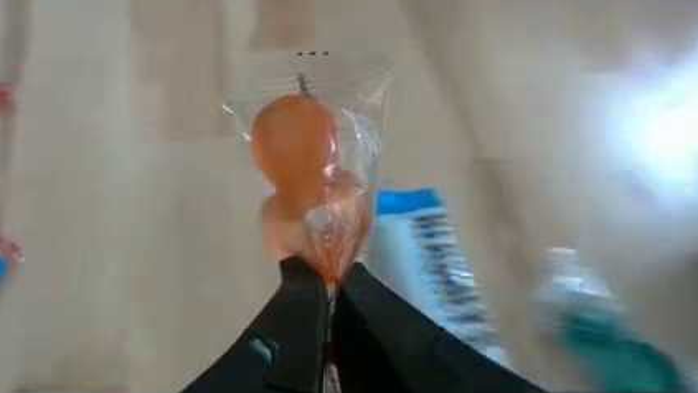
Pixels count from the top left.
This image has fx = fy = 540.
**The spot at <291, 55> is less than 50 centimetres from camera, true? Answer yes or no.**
Yes.

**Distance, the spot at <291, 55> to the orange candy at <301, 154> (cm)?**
Roughly 13.7 centimetres.

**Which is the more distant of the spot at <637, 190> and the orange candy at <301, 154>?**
The spot at <637, 190>.

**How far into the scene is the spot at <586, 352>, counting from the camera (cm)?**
Roughly 19.8 centimetres.

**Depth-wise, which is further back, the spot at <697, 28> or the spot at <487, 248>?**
The spot at <697, 28>.

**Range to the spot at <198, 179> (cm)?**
Roughly 20.2 centimetres.

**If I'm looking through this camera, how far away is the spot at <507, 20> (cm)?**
Roughly 29.0 centimetres.

